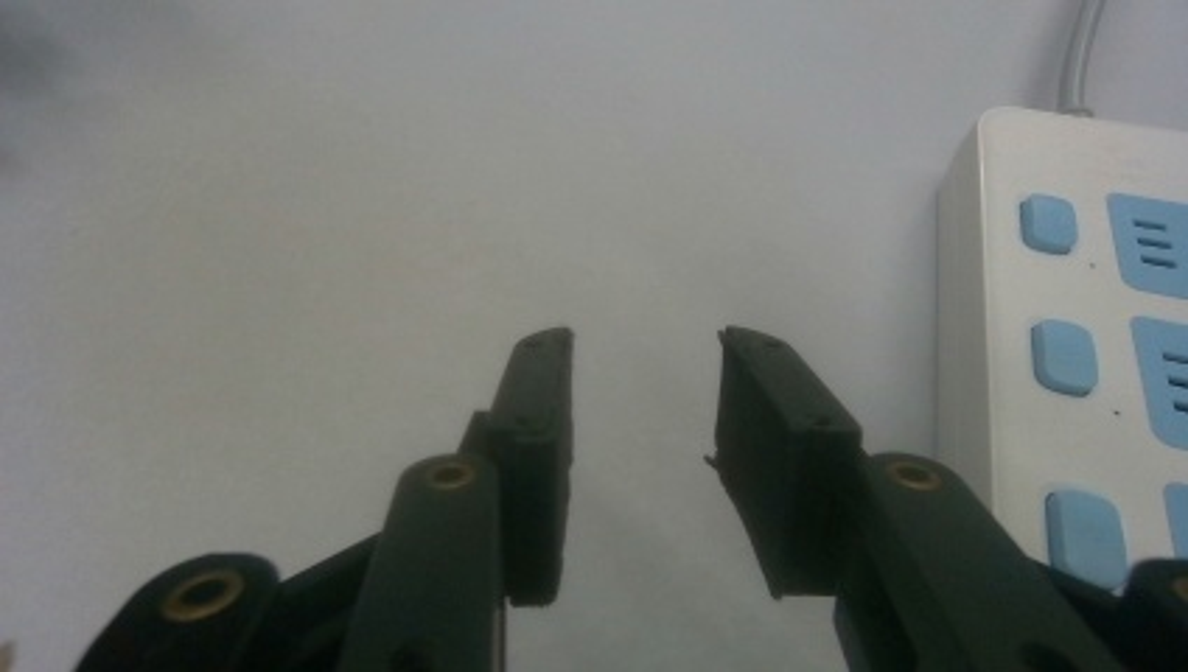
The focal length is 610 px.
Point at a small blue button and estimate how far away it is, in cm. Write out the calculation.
Pixel: (1085, 547)
Opposite edges: (1048, 542), (1120, 535)
Size in the image = sqrt((1120 - 1048)^2 + (542 - 535)^2) = 72 px
Real size: about 1.3 cm
Distance = focal length * real size / size in the image = 610 * 1.3 / 72 = 11.0 cm
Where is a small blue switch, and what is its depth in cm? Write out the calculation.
Pixel: (1046, 211)
Opposite edges: (1021, 224), (1074, 224)
Size in the image = 1074 - 1021 = 53 px
Real size: about 1.4 cm
Distance = focal length * real size / size in the image = 610 * 1.4 / 53 = 16.1 cm
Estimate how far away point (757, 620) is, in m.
0.138
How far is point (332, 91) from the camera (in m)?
0.240
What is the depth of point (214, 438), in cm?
16.3
